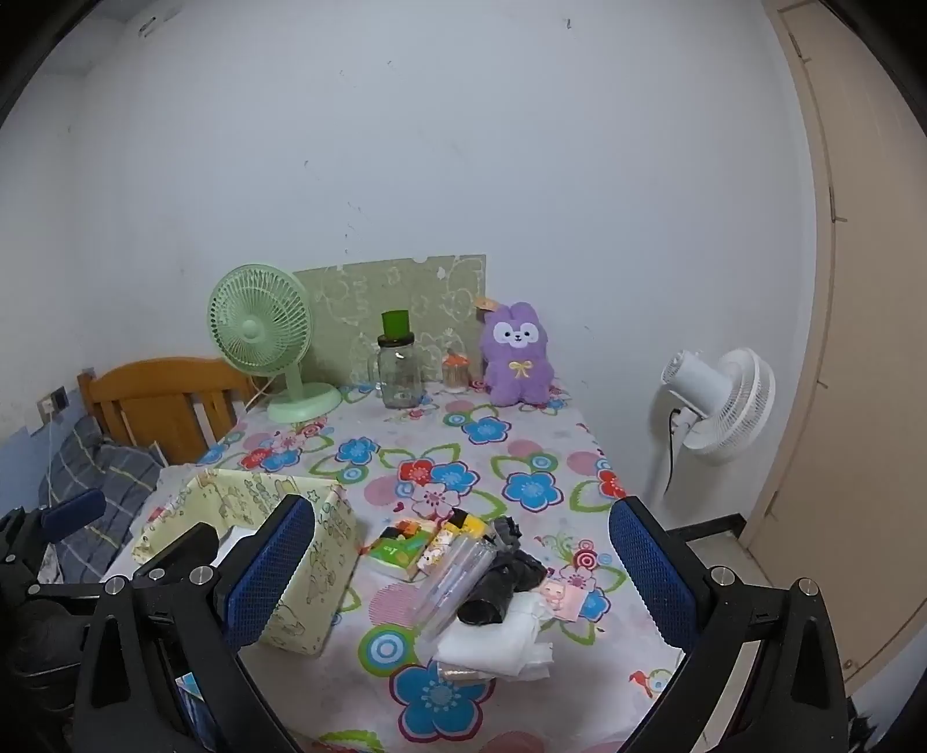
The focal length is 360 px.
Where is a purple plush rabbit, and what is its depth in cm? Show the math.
Location: (513, 343)
Edge pixels: (485, 358), (546, 351)
Size in the image = √((546 − 485)² + (358 − 351)²) = 61 px
Actual size ≈ 12.1 cm
Depth = focal length × actual size ÷ size in the image = 360 × 12.1 ÷ 61 = 71.4 cm
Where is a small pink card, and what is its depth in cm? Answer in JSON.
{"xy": [565, 597], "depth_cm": 28.9}
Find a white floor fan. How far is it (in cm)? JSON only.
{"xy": [729, 398], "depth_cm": 61.4}
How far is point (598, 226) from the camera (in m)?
0.683
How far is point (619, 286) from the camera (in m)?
0.737
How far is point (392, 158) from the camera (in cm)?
62.4
